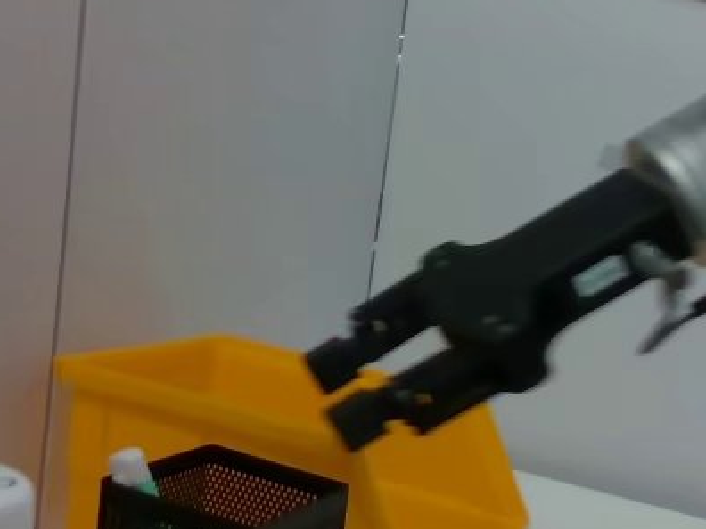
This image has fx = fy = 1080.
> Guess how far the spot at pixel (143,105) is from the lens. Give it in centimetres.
Around 62.1 cm.
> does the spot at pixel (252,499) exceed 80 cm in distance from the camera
Nope.
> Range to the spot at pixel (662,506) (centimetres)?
Somewhere near 88.1 cm.
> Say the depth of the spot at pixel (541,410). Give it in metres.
I'd say 0.914 m.
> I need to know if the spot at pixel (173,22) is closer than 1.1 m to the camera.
Yep.
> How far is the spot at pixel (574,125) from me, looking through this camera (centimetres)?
Roughly 89.2 cm.
